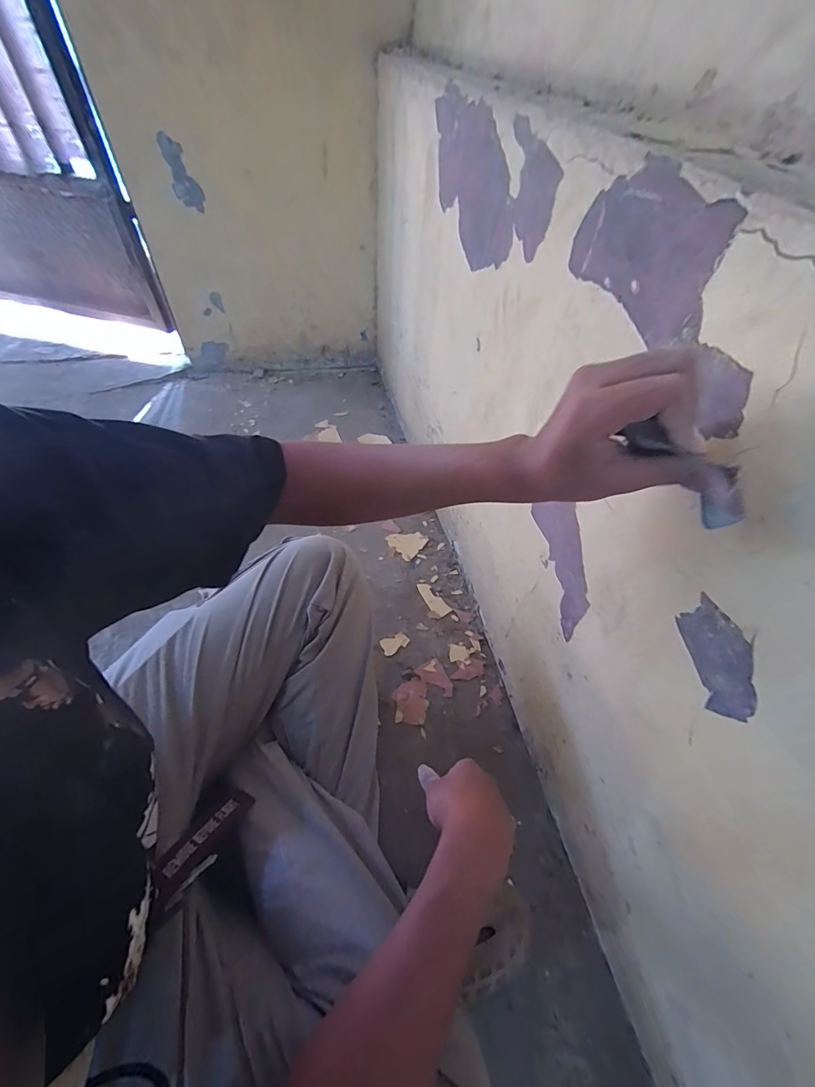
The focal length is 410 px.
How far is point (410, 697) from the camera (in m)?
0.703
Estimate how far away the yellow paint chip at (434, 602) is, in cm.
83.2
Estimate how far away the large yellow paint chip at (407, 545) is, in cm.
93.2
